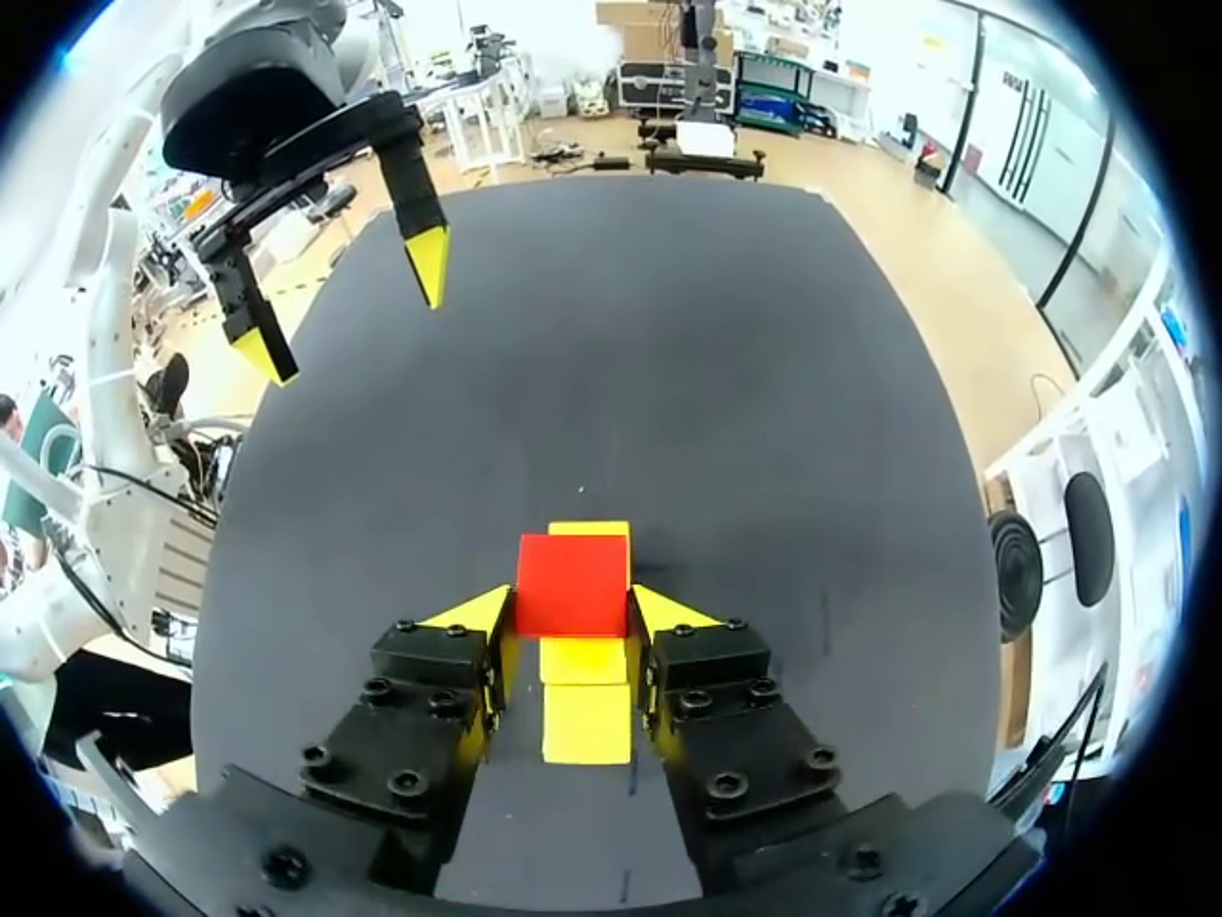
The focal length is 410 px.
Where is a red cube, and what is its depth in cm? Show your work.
Pixel: (575, 583)
Edges: (518, 586), (629, 586)
Apparent span = 629 - 518 = 111 px
Physical span ≈ 3.2 cm
Depth = focal length * physical span / apparent span = 410 * 3.2 / 111 = 11.8 cm
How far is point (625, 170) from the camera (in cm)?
200.7
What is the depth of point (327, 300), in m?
0.39
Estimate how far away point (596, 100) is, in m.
2.46
